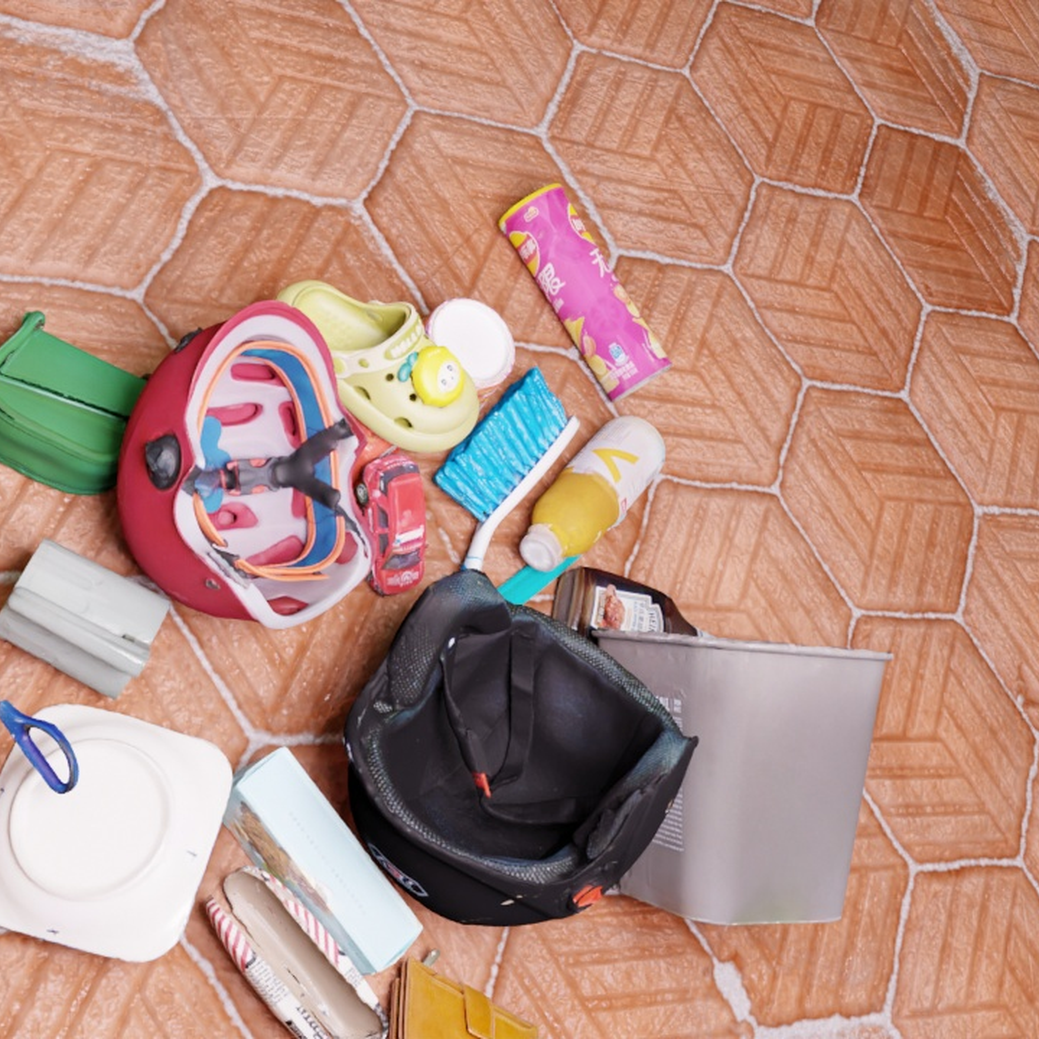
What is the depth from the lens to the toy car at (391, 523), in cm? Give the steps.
Opposite edges: (383, 453), (407, 591)
Real size parallel to the image plane ≈ 11.6 cm
Size in the image = √((407 − 383)² + (591 − 453)²) = 140 px
Focal length ≈ 1320 px
Distance = focal length × real size ÷ size in the image = 1320 × 11.6 ÷ 140 = 109.4 cm
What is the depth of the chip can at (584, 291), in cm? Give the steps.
Opposite edges: (525, 196), (643, 384)
Real size parallel to the image plane ≈ 21.6 cm
Size in the image = √((643 − 525)² + (384 − 196)²) = 222 px
Distance = focal length × real size ÷ size in the image = 1320 × 21.6 ÷ 222 = 128.4 cm
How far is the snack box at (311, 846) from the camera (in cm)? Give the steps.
Opposite edges: (243, 768), (393, 964)
Real size parallel to the image plane ≈ 18.3 cm
Size in the image = √((393 − 243)² + (964 − 768)²) = 247 px
Distance = focal length × real size ÷ size in the image = 1320 × 18.3 ÷ 247 = 97.8 cm
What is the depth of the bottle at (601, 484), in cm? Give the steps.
Opposite edges: (652, 425), (531, 568)
Real size parallel to the image plane ≈ 17.0 cm
Size in the image = √((652 − 531)² + (568 − 425)²) = 187 px
Distance = focal length × real size ÷ size in the image = 1320 × 17.0 ÷ 187 = 120.0 cm
